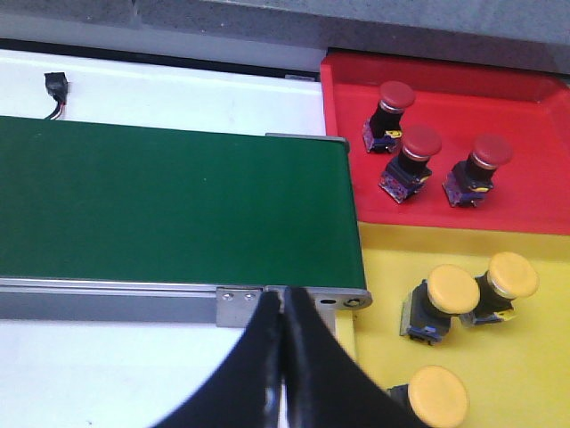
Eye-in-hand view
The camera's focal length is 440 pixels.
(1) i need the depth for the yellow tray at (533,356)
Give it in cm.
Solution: Its depth is about 37 cm.
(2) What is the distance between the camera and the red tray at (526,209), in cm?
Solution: Roughly 47 cm.
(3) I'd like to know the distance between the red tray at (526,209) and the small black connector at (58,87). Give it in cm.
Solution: I'd say 52 cm.
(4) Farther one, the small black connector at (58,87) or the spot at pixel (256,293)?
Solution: The small black connector at (58,87), it's more distant.
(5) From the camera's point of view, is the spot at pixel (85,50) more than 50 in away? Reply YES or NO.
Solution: NO
